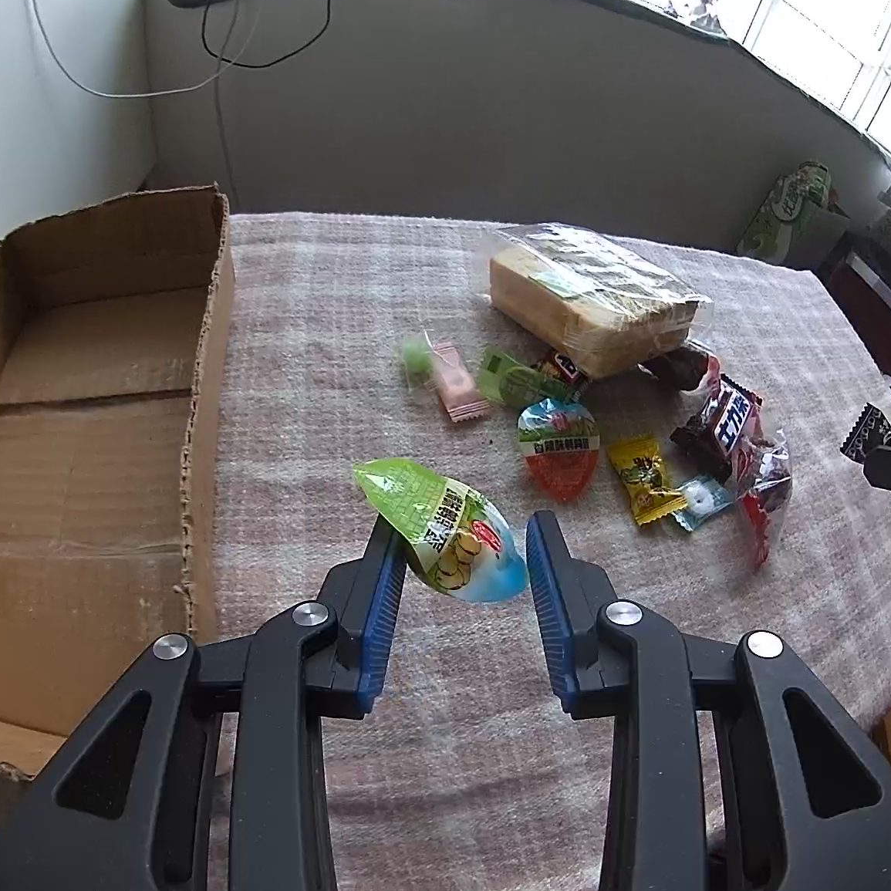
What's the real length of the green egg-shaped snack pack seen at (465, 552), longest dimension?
About 1.7 inches
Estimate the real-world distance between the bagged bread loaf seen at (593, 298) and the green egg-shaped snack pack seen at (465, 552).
About 5.8 inches
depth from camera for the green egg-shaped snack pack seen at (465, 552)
About 4.1 inches
